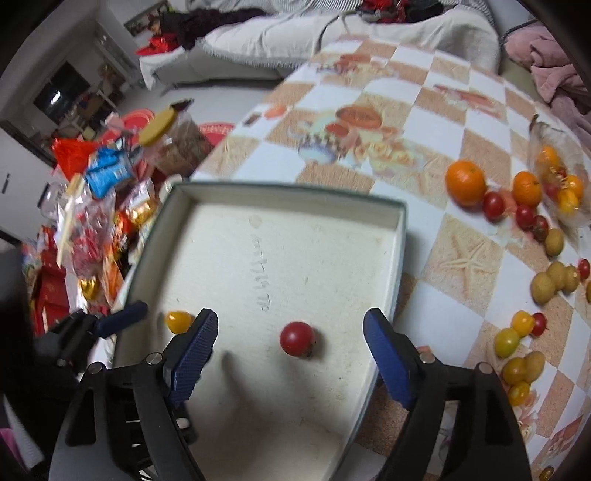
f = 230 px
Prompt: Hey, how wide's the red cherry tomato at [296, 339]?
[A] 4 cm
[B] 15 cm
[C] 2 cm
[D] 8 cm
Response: [C] 2 cm

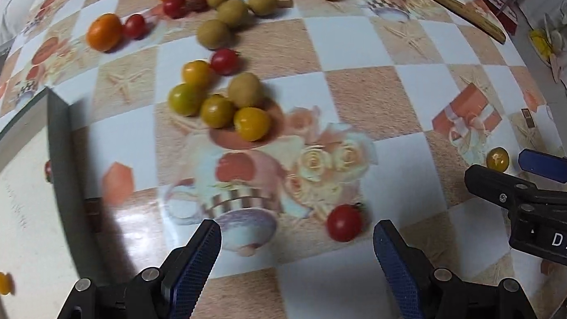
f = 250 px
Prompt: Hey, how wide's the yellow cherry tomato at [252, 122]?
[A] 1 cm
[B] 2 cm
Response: [B] 2 cm

